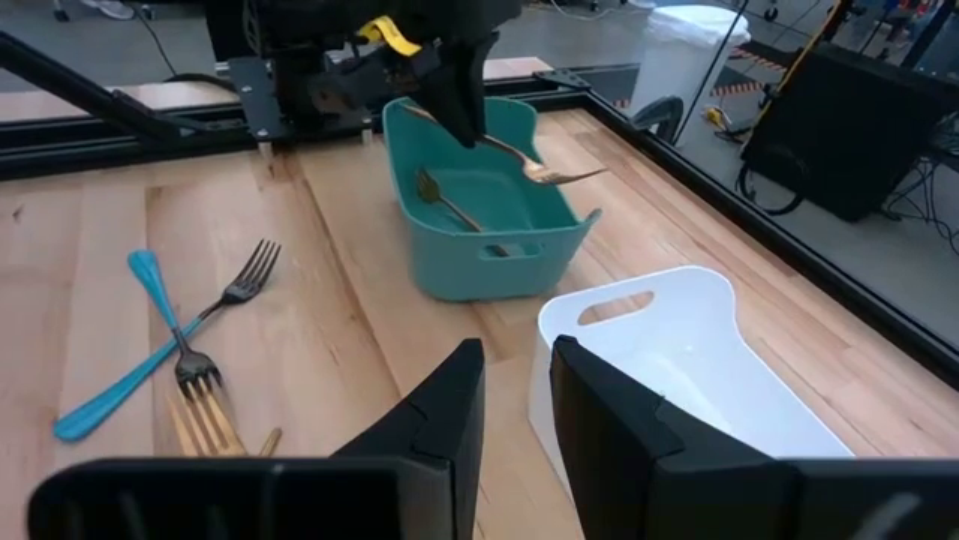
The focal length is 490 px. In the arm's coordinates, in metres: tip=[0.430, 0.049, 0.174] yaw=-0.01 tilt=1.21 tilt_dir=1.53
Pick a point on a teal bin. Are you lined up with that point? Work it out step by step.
Teal bin: at (520, 210)
Where the gripper would land if lowered vertically: below the image
Error right in the image ~ 0.046 m
Error up in the image ~ 0.318 m
Image right, in the arm's axes = (cos(yaw), sin(yaw)) = (cos(-0.01), sin(-0.01)) = (1.000, -0.010)
Image up, in the arm's axes = (-sin(yaw), cos(yaw)) = (0.010, 1.000)
Move = error right * image right + error up * image up = 0.046 * (1.000, -0.010) + 0.318 * (0.010, 1.000) = (0.049, 0.318) m
Goal = tip + move = (0.430, 0.049) + (0.049, 0.318) = (0.479, 0.367) m
Length of the move = sqrt(0.049**2 + 0.318**2) = 0.322 m
Lined up (within 0.02 m)? 0.322 >= 0.02, so no
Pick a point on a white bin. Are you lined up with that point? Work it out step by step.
White bin: at (675, 344)
Where the gripper would land if lowered vertically: below the image
Error right in the image ~ 0.144 m
Error up in the image ~ 0.155 m
Image right, in the arm's axes = (cos(yaw), sin(yaw)) = (cos(-0.01), sin(-0.01)) = (1.000, -0.010)
Image up, in the arm's axes = (-sin(yaw), cos(yaw)) = (0.010, 1.000)
Move = error right * image right + error up * image up = 0.144 * (1.000, -0.010) + 0.155 * (0.010, 1.000) = (0.146, 0.154) m
Goal = tip + move = (0.430, 0.049) + (0.146, 0.154) = (0.576, 0.203) m
Length of the move = sqrt(0.146**2 + 0.154**2) = 0.212 m
Lined up (within 0.02 m)? 0.212 >= 0.02, so no
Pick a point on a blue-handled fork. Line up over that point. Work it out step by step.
Blue-handled fork: at (75, 426)
Where the gripper would land if lowered vertically: below the image
Error right in the image ~ -0.220 m
Error up in the image ~ 0.074 m
Image right, in the arm's axes = (cos(yaw), sin(yaw)) = (cos(-0.01), sin(-0.01)) = (1.000, -0.010)
Image up, in the arm's axes = (-sin(yaw), cos(yaw)) = (0.010, 1.000)
Move = error right * image right + error up * image up = -0.220 * (1.000, -0.010) + 0.074 * (0.010, 1.000) = (-0.219, 0.076) m
Goal = tip + move = (0.430, 0.049) + (-0.219, 0.076) = (0.211, 0.125) m
Length of the move = sqrt((-0.219)**2 + 0.076**2) = 0.232 m
Already lined up (within 0.02 m)? 0.232 >= 0.02, so no
